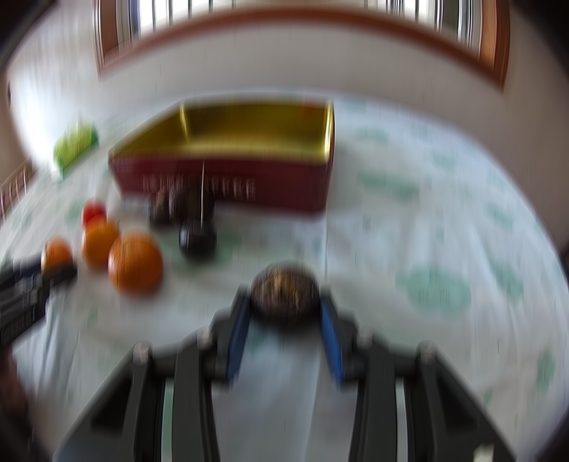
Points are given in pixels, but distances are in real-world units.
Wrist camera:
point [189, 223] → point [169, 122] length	22.7 cm
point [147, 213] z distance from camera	15.8 cm
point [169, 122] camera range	25.9 cm
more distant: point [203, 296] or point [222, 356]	Point [203, 296]
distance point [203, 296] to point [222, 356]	6.8 cm
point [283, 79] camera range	51.9 cm
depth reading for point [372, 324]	11.7 cm
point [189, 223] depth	14.3 cm
